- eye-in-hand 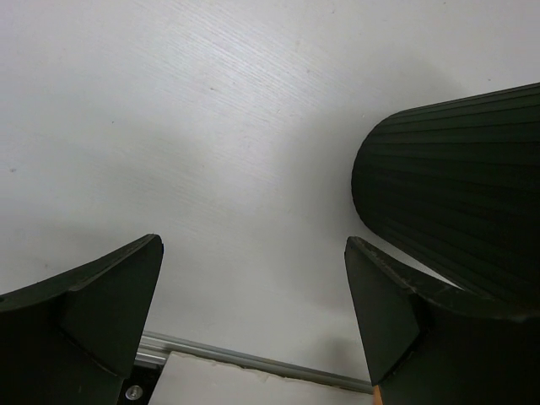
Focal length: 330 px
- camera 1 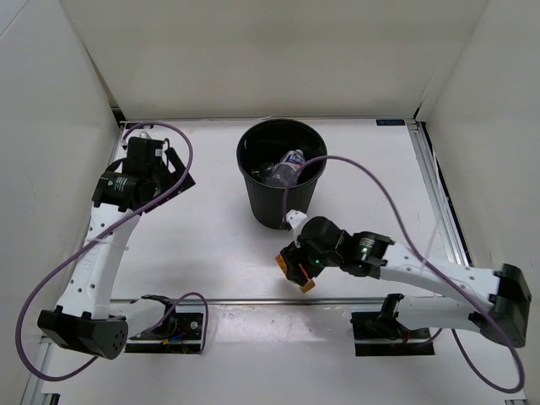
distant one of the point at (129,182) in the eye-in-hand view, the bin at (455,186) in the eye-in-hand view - The point at (129,182) in the eye-in-hand view
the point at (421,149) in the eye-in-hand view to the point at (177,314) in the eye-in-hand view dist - 32.9 centimetres
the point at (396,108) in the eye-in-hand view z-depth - 42.7 centimetres
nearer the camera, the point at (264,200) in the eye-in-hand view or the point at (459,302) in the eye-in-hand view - The point at (459,302) in the eye-in-hand view
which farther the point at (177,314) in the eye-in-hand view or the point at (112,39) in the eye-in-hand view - The point at (177,314) in the eye-in-hand view
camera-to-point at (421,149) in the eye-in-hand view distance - 30.7 centimetres
